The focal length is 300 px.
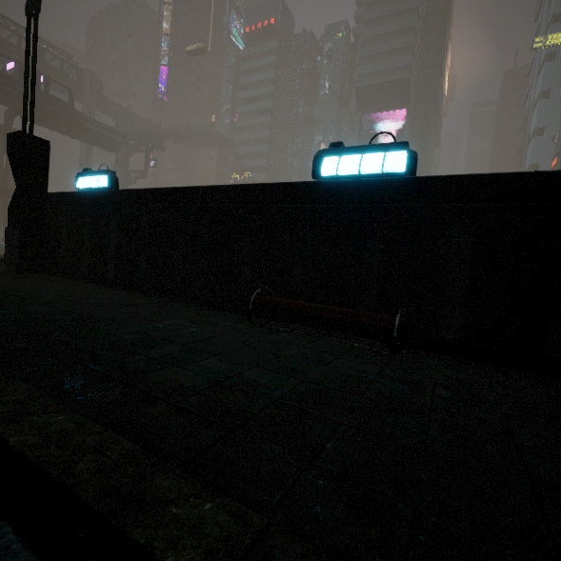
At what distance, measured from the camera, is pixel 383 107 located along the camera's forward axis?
54.4 meters

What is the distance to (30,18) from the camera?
22.2ft

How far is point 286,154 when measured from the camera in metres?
63.8

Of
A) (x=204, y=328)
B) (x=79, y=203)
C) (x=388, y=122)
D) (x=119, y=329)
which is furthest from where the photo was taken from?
(x=388, y=122)

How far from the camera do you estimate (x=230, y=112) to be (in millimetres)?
71434

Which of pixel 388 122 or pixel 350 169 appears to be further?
pixel 388 122

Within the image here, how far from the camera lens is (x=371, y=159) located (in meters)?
3.77

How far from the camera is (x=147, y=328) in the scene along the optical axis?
3.30m

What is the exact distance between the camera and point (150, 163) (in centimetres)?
5184

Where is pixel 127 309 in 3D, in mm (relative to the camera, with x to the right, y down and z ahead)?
(-2111, 408, 4237)

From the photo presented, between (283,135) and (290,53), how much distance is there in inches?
720

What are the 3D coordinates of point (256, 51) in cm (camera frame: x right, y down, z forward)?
(-505, -4862, 6609)

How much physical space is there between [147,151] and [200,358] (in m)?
57.7

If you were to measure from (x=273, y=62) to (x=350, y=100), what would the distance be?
60.4ft

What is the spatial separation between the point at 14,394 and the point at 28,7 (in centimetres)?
911

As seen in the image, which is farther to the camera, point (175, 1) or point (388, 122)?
point (175, 1)

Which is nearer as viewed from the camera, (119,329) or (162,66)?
(119,329)

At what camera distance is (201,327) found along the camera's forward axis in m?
3.58

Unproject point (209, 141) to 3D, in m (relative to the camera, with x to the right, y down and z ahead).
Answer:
(-15.73, -30.46, 68.13)

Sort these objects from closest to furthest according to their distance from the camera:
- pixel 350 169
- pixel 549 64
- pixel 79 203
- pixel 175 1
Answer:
pixel 350 169 < pixel 79 203 < pixel 549 64 < pixel 175 1

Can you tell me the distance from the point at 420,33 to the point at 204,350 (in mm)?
71799

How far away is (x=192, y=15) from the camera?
77.9 meters

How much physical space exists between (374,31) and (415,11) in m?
6.51
